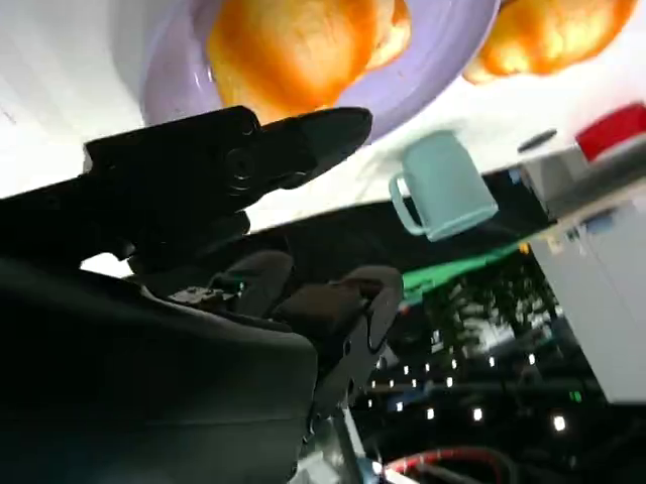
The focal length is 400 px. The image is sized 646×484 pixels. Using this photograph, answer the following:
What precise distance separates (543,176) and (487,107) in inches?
79.88

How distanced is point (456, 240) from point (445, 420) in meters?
4.09

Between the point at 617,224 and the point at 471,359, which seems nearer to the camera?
the point at 617,224

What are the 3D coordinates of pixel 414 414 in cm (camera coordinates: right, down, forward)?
(106.2, 197.8, 459.6)

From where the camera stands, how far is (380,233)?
2.956ft

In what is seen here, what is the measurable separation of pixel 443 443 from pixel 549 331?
169.6 centimetres

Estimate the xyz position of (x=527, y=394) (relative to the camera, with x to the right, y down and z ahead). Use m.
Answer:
(2.063, 1.510, 3.966)

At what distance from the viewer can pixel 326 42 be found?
6.34 inches

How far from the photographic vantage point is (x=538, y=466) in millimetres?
3777

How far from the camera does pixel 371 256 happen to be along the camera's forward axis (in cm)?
87.8

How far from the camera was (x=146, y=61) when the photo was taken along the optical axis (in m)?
0.15

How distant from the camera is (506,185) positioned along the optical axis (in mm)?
1070

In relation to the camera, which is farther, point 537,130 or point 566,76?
point 537,130

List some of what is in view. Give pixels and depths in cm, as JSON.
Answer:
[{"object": "plate", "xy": [444, 71], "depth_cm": 26.0}]

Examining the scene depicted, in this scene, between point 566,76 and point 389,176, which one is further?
point 389,176

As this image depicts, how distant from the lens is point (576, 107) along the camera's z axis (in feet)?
1.63

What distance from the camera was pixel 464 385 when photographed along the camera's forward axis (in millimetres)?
4325

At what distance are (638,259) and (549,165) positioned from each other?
0.77m
